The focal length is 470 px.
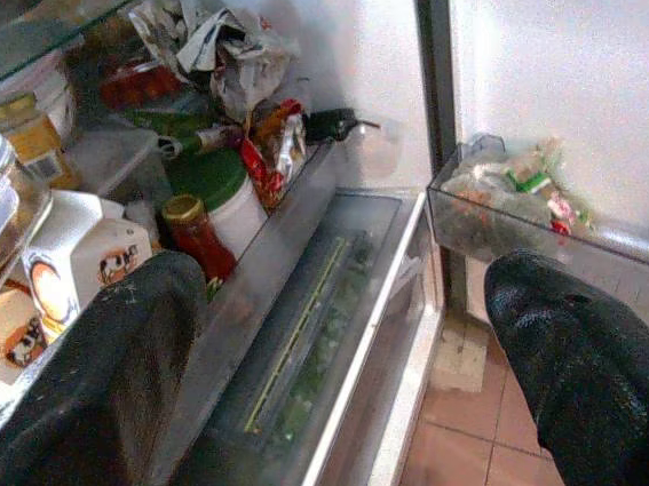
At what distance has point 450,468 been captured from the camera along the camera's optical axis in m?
0.802

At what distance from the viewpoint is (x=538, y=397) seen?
0.267 feet

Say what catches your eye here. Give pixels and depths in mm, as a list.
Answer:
- red-capped bottle [195,238]: 479 mm
- green-lidded jar [220,198]: 511 mm
- milk carton [71,261]: 341 mm

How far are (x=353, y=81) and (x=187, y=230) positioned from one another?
0.299 metres

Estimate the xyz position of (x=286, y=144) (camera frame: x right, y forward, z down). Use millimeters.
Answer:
(-46, 574, -119)

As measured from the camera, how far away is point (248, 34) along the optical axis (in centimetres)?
53.7

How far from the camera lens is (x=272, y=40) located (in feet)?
1.781

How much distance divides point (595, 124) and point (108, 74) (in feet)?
1.785

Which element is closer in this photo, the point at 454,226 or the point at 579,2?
the point at 579,2

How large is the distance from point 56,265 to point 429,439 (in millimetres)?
711

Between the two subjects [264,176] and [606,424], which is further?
[264,176]

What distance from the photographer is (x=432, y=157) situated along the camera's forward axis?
66.2 centimetres

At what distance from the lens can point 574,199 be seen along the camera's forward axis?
1.765 feet

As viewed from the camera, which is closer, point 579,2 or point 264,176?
point 579,2

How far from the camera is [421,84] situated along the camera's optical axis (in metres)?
0.584

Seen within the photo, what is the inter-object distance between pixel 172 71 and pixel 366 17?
0.770 feet

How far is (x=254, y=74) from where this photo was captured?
0.553 meters

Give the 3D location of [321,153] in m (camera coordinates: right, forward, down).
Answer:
(-0.006, 0.644, -0.121)
